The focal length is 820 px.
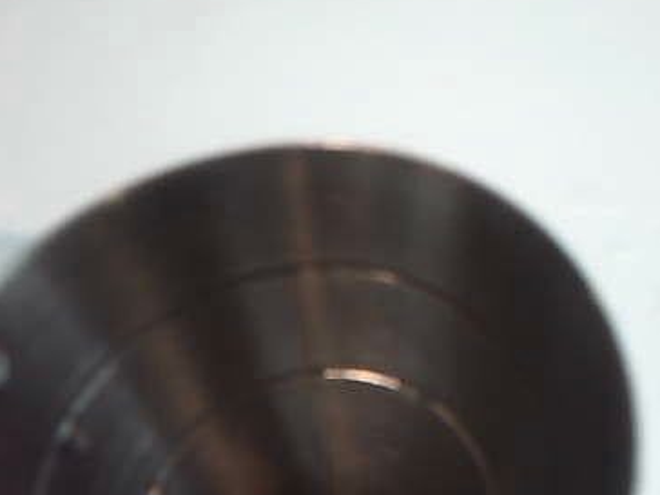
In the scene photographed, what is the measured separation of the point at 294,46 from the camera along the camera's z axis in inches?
11.78

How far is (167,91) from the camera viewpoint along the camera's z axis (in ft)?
0.95

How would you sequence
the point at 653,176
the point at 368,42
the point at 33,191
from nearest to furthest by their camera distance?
the point at 653,176, the point at 33,191, the point at 368,42

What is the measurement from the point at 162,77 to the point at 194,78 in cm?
1.2

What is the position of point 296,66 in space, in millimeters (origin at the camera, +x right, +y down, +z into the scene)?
(-12, -64, 291)

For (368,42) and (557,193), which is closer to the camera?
(557,193)

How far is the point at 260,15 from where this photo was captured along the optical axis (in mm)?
317

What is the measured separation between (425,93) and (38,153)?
0.12 metres

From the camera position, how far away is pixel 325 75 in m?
0.28

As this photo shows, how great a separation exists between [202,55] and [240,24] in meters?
0.02

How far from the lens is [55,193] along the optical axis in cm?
25.9

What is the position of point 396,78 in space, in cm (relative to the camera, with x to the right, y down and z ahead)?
(2.2, -5.8, 27.9)

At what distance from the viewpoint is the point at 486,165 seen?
0.24m

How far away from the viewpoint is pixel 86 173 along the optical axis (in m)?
0.26

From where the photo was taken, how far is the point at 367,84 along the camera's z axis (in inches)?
10.94

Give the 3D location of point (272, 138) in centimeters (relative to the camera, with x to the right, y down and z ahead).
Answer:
(-1.8, -3.4, 26.3)

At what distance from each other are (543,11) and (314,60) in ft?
0.29

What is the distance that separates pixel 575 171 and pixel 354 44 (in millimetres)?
102

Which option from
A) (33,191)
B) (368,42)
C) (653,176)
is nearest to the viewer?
(653,176)

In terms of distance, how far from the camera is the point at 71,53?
31.2cm

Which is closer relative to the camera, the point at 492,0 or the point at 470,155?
the point at 470,155

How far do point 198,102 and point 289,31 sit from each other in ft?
0.16

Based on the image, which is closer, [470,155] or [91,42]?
[470,155]
